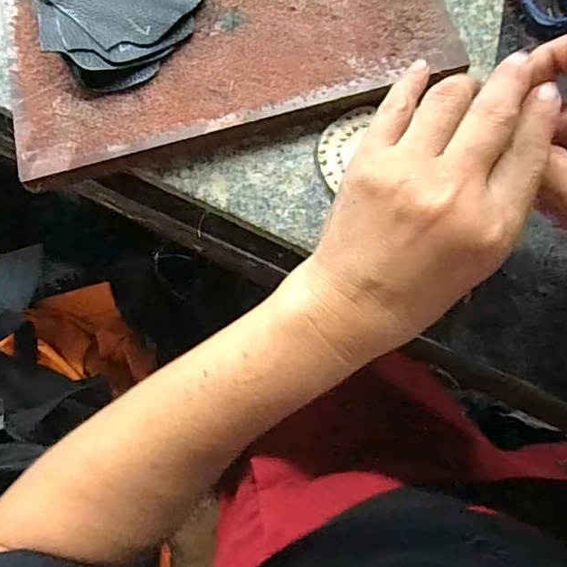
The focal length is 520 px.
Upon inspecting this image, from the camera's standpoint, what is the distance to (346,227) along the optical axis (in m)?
0.24

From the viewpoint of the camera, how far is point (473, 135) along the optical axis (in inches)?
8.48

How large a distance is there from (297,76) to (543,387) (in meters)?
0.23

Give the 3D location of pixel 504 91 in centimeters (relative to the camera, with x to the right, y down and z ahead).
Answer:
(9.1, -8.2, 22.0)

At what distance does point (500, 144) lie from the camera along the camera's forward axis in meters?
0.22

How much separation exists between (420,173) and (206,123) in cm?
14.6

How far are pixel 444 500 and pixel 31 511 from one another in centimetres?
27.5

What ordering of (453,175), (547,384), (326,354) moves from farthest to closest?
(547,384), (326,354), (453,175)

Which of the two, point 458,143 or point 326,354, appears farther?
point 326,354

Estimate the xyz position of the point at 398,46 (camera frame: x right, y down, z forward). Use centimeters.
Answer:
(7.0, -14.8, 31.7)

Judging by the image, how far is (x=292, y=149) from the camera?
12.85 inches

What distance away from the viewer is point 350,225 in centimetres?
23.5

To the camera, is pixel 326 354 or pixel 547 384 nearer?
pixel 326 354

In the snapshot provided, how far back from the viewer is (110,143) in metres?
0.30

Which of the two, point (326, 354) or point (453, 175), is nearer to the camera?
point (453, 175)

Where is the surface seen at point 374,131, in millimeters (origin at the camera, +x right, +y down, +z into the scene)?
(40, -70, 233)

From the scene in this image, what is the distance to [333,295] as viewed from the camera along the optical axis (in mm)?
240

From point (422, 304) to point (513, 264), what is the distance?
0.419ft

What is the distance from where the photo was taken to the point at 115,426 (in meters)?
0.27

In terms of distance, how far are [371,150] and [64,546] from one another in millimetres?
233

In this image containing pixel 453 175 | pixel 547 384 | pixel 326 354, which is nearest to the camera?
pixel 453 175

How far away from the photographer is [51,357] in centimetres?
51.3

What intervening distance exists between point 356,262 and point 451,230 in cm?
4.2
